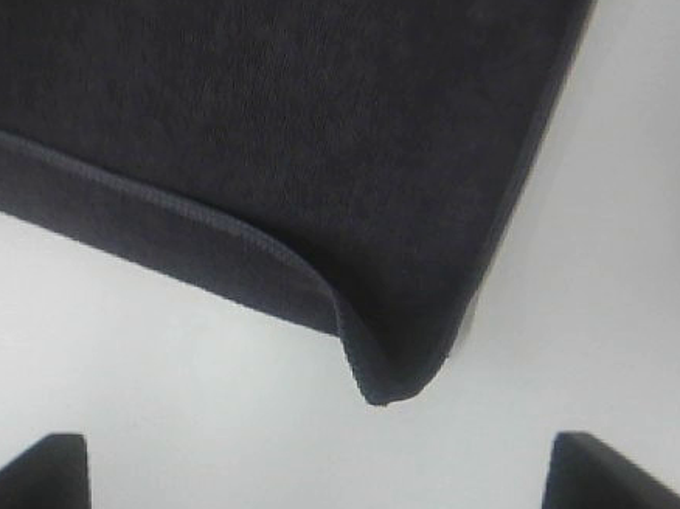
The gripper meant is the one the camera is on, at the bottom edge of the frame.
To line the gripper up with the towel at (205, 100), it should move four centimetres left and three centimetres up.
The remaining forward travel before the fingers are even with the towel at (205, 100) is twenty-three centimetres.
